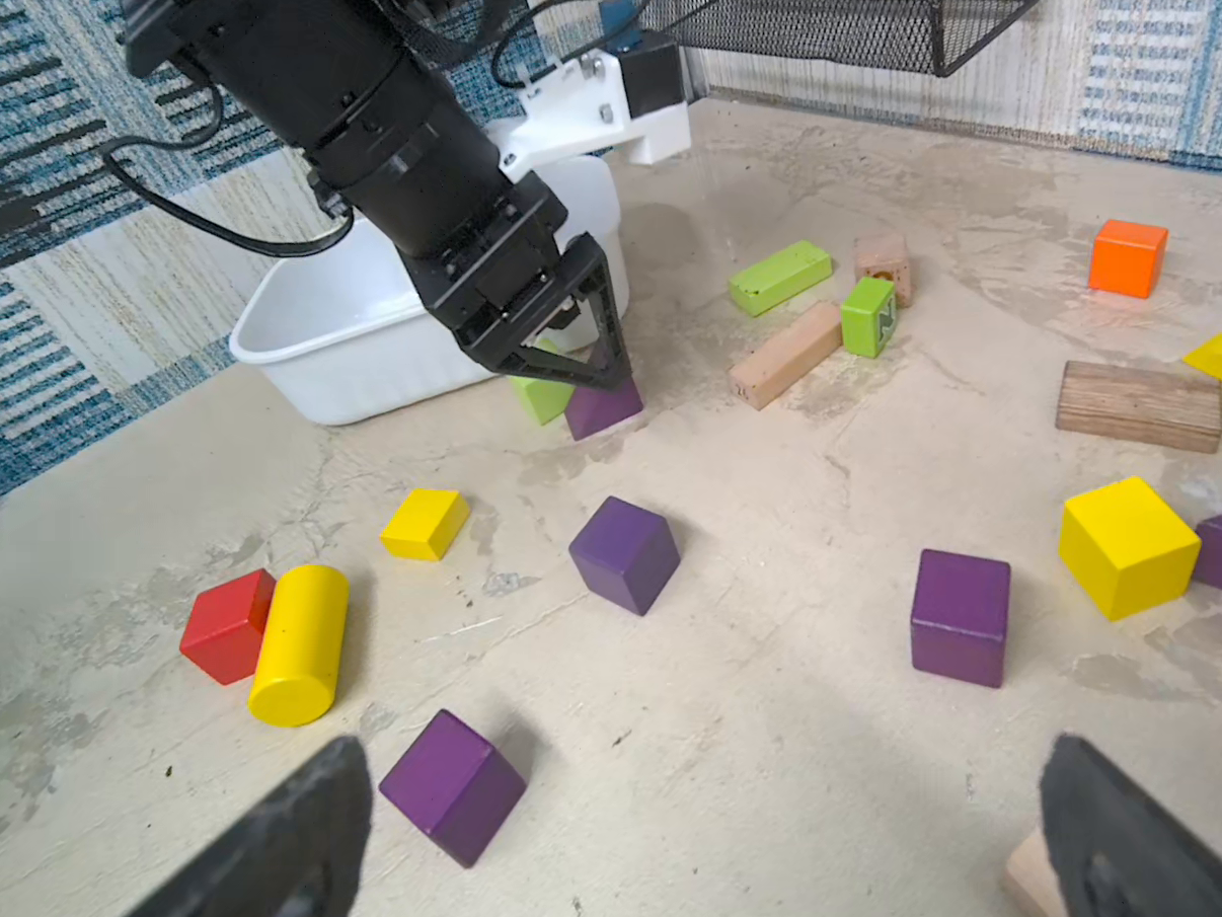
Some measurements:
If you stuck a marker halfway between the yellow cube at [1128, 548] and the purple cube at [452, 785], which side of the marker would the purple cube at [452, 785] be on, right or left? left
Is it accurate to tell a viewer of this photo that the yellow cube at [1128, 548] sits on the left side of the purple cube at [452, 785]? no
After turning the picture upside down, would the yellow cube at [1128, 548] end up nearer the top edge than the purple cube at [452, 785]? no
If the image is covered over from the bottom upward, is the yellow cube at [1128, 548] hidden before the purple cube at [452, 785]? no
